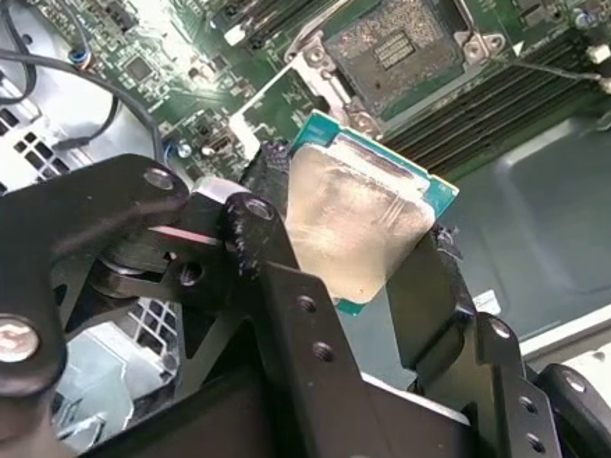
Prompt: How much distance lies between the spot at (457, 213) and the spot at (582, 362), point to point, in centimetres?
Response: Straight line: 17.2 cm.

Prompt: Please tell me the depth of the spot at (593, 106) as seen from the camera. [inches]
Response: Maybe 12.2 in.

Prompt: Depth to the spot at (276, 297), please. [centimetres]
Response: About 8.4 cm.

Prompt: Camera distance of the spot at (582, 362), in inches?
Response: Close to 15.5 in.

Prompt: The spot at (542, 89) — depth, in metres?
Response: The spot at (542, 89) sits about 0.307 m away.

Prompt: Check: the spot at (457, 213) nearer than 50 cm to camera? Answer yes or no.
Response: Yes.

